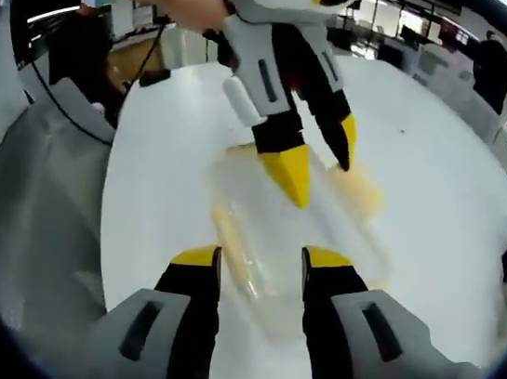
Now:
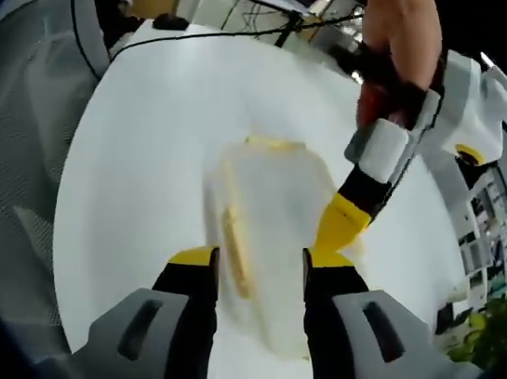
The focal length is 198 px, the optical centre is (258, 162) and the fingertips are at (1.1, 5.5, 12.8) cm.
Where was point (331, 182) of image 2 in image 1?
[321, 163]
